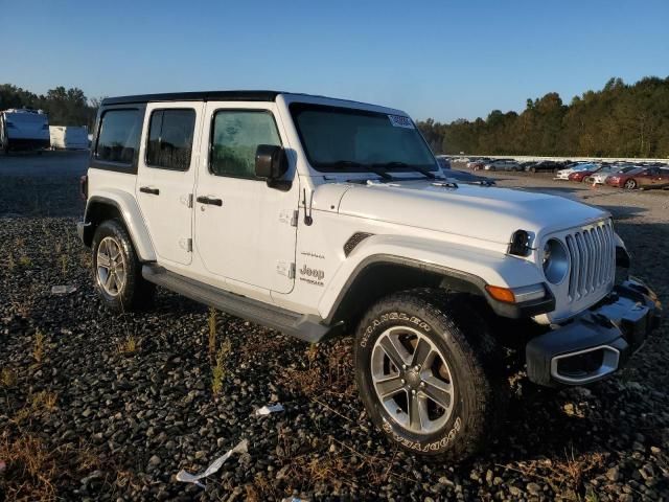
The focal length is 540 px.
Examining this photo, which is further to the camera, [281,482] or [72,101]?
[72,101]

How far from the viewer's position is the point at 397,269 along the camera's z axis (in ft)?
10.3

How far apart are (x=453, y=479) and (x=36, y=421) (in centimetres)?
242

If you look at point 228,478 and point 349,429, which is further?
point 349,429

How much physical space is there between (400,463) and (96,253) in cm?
379

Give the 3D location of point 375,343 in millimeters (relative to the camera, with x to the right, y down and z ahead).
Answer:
(230, 516, 3006)

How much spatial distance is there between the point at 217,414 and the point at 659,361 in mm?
3486

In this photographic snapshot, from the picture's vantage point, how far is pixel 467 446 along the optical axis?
265 cm

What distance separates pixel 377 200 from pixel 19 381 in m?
2.76

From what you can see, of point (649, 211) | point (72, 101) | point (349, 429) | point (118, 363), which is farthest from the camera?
point (72, 101)

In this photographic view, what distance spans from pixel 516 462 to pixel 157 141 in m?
3.67

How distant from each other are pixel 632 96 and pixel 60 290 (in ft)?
253

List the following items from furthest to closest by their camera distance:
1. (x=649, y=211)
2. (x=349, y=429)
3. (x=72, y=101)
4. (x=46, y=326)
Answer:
(x=72, y=101) → (x=649, y=211) → (x=46, y=326) → (x=349, y=429)

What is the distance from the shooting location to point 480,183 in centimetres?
405

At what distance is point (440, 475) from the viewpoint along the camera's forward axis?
110 inches

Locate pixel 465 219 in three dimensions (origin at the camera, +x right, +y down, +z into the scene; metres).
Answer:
(0.69, -0.17, 2.83)

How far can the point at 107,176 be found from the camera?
5180 millimetres

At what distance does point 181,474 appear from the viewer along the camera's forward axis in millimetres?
2738

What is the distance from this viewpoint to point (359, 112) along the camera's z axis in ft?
13.6

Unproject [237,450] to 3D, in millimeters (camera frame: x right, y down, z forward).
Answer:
(-528, 1088, 2943)

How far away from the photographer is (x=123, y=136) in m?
5.06

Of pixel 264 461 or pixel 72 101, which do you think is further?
pixel 72 101

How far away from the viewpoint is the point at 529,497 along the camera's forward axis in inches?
104
